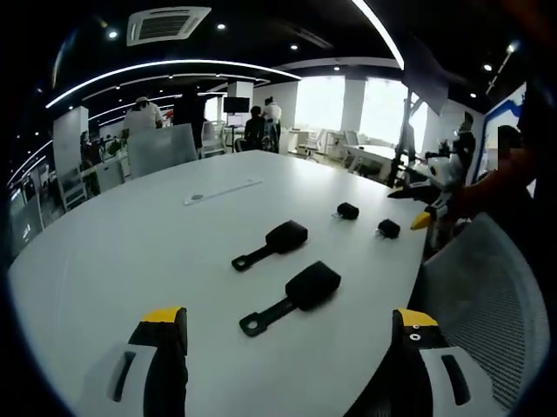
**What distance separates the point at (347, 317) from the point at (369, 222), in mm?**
The distance is about 288mm.

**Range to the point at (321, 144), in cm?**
Maybe 439.5cm.

